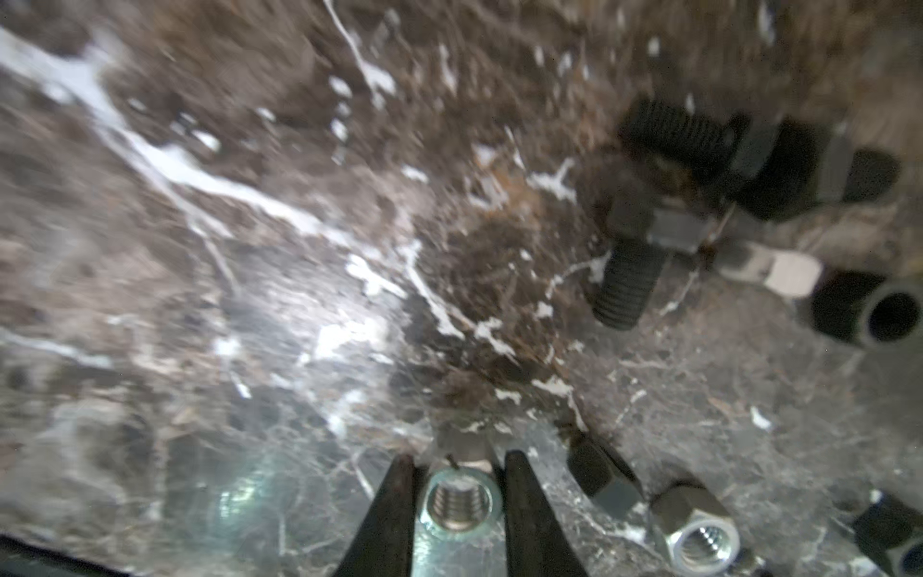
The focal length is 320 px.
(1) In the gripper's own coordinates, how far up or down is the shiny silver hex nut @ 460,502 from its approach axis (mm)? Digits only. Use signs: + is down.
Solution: +3
